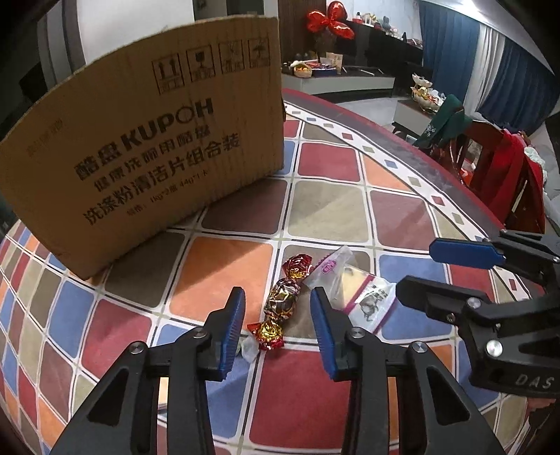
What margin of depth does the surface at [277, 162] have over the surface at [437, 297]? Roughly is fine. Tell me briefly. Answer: Around 116mm deeper.
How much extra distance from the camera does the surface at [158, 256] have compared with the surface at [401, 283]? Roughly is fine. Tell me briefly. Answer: 61mm behind.
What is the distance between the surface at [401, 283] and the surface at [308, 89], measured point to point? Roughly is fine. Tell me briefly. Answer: roughly 2241mm
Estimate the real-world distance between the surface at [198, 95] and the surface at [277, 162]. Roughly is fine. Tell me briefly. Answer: 102mm
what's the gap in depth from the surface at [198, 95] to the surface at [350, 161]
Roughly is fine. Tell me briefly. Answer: Looks like 118mm.
